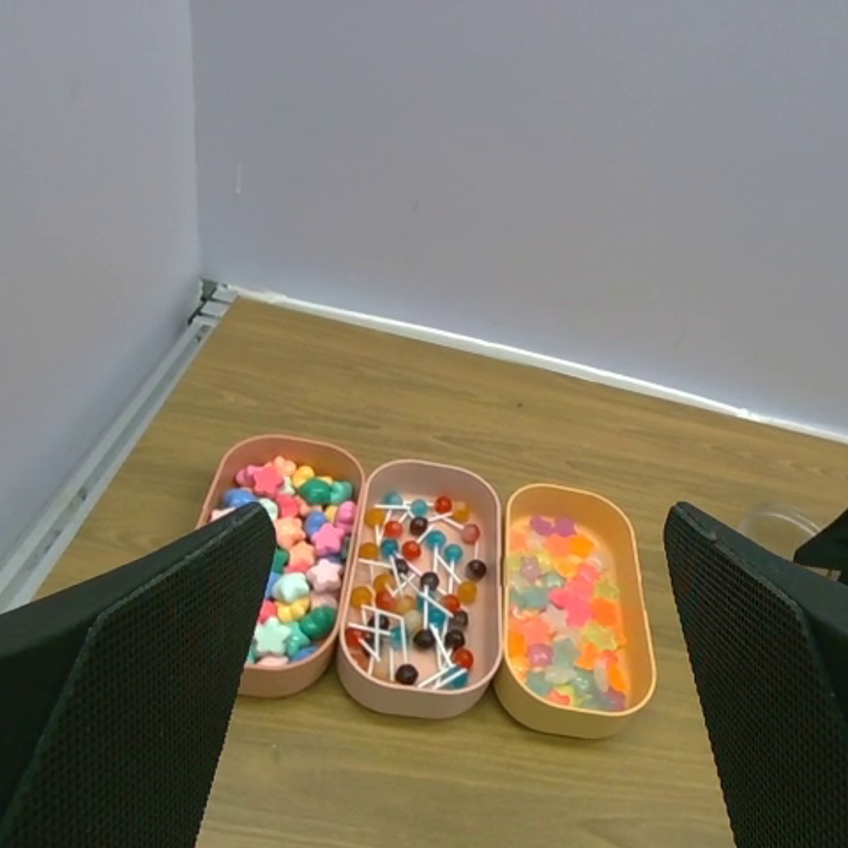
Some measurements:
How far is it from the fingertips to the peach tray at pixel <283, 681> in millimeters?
304

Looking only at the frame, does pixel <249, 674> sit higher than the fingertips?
no

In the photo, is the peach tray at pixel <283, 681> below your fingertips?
yes

